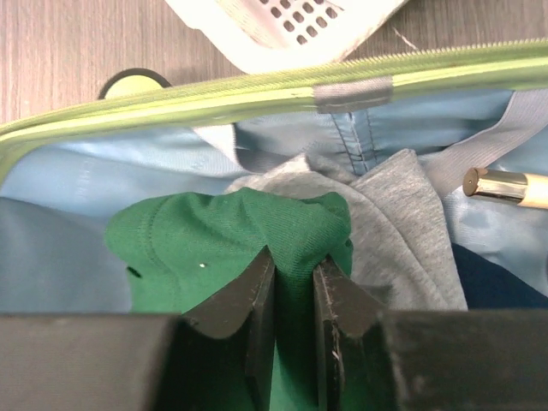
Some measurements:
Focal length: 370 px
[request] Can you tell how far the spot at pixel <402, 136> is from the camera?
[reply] about 19 cm
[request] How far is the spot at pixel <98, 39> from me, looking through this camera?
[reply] about 33 cm
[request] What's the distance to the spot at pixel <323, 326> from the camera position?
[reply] about 8 cm
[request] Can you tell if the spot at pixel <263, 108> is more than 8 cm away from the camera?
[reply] yes
